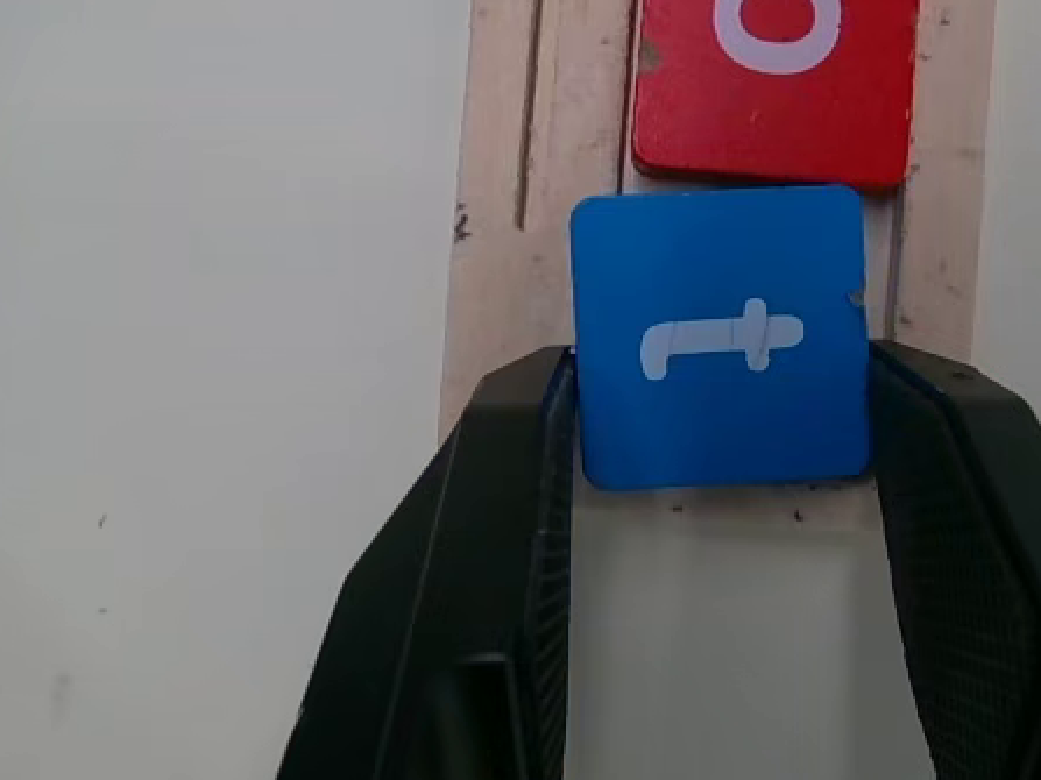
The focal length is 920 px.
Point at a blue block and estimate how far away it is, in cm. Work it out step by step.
Pixel: (720, 345)
Edges: (715, 193), (727, 483)
Span in pixels = √((727 - 715)² + (483 - 193)²) = 290 px
Real span ≈ 2.9 cm
Depth = focal length · real span / span in pixels = 920 · 2.9 / 290 = 9.2 cm
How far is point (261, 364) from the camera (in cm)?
11.3
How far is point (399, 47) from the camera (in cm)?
11.3
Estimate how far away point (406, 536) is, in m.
0.07
